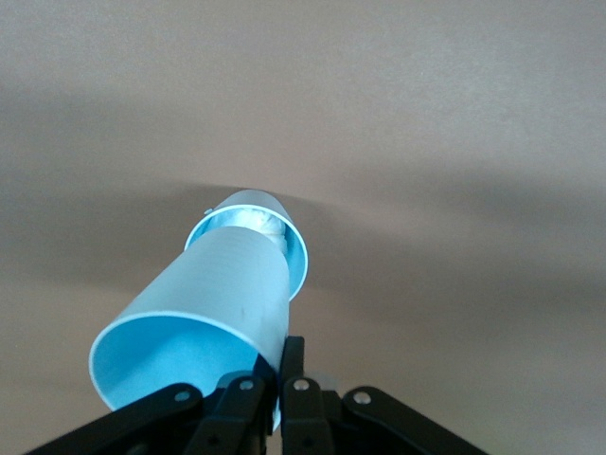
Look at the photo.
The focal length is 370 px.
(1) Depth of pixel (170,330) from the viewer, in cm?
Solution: 16.8 centimeters
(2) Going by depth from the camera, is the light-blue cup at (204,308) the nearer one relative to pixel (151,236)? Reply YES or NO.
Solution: YES
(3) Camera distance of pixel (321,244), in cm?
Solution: 31.2 centimeters
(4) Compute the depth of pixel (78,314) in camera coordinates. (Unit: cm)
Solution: 31.7 centimeters
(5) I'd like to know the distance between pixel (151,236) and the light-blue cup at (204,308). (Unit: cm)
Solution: 20.0 centimeters
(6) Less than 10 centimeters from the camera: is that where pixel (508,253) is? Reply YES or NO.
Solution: NO
